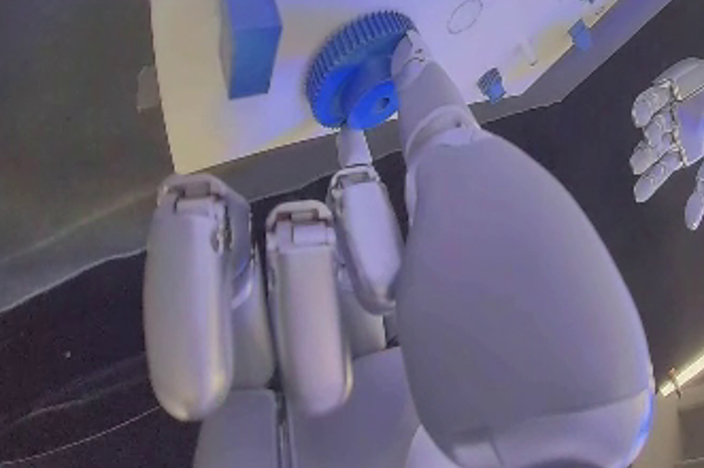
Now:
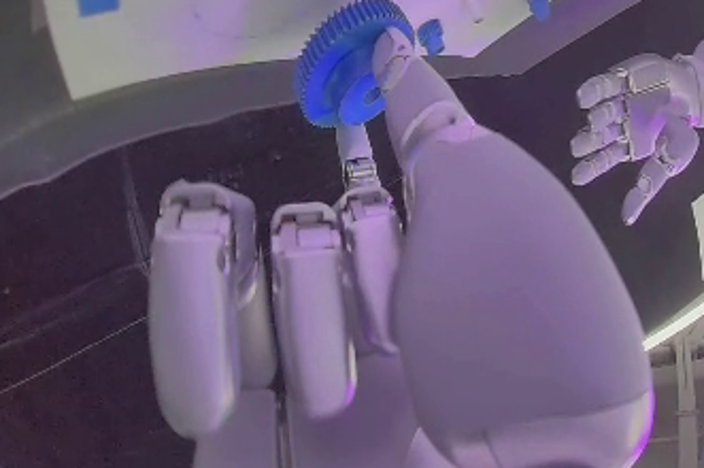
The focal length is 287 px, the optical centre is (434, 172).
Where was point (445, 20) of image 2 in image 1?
[502, 67]
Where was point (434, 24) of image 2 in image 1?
[494, 72]
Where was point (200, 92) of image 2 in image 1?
[291, 163]
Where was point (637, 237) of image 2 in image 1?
[700, 240]
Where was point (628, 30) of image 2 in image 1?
[660, 36]
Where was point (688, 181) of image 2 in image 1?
out of view
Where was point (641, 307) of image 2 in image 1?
out of view
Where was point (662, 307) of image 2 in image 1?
out of view
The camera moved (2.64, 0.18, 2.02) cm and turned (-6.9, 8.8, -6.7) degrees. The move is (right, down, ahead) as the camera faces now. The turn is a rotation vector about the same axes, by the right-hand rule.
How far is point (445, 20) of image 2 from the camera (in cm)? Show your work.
In image 1: (502, 67)
Lens distortion: too large to triangulate
Depth by eye ≈ 24.3 cm
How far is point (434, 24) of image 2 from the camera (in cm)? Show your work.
In image 1: (494, 72)
Lens distortion: too large to triangulate
Depth by eye ≈ 22.4 cm
